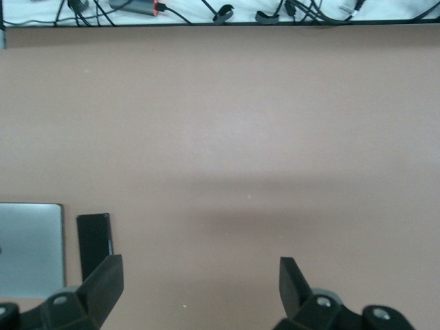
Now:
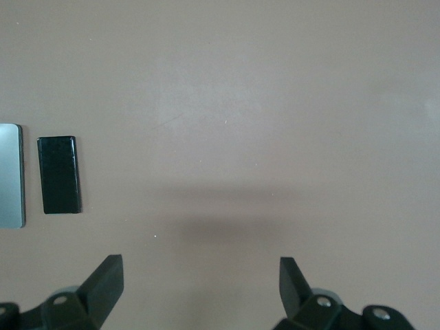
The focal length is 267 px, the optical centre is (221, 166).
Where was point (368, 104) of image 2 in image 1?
[394, 174]
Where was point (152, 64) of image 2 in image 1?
[178, 144]
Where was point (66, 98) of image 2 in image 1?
[101, 178]
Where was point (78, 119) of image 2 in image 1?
[112, 196]
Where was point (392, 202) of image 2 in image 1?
[426, 272]
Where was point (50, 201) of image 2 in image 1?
[88, 272]
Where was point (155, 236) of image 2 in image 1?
[184, 305]
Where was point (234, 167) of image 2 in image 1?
[258, 239]
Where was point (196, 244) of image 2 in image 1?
[224, 313]
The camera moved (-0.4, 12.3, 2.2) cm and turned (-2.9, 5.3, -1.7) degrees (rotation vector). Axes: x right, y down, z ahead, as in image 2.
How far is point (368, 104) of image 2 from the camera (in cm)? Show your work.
Match in image 1: (394, 174)
Lens distortion: small
Corrected for the turn = (394, 174) rotated by (2.9, -5.3, 1.7) degrees = (361, 165)
Parallax in y = 165 − 104 = 61 px
Pixels from centre = 165 − 166 = -1 px
Depth = (focal length × move down − pixels from centre × move ahead) ÷ parallax = (267 × 12.3 − (-1) × 2.2) ÷ 61 = (3284.1 − (-2.2)) ÷ 61 = 3286.3 ÷ 61 = 53.9 cm
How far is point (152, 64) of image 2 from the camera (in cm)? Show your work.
Match in image 1: (178, 144)
Lens distortion: small
Corrected for the turn = (178, 144) rotated by (2.9, -5.3, 1.7) degrees = (153, 128)
Parallax in y = 128 − 64 = 64 px
Pixels from centre = 128 − 166 = -38 px
Depth = (focal length × move down − pixels from centre × move ahead) ÷ parallax = (267 × 12.3 − (-38) × 2.2) ÷ 64 = (3284.1 − (-83.6)) ÷ 64 = 3367.7 ÷ 64 = 52.6 cm
